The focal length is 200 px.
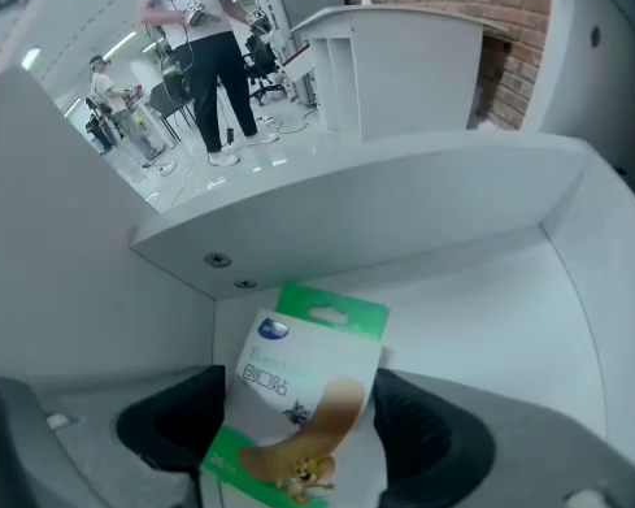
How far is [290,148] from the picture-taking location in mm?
1397

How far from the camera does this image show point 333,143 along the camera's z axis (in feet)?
4.455

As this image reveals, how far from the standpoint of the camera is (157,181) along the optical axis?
1.615 m

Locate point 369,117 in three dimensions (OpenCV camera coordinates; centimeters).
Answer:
(19.4, -48.8, 63.6)

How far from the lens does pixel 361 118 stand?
2.074 feet

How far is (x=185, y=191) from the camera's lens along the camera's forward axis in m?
1.356

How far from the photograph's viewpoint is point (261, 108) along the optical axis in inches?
81.75

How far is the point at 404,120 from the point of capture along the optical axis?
0.664 m

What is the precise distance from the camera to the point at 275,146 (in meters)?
1.460

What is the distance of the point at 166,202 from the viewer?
134.5 centimetres
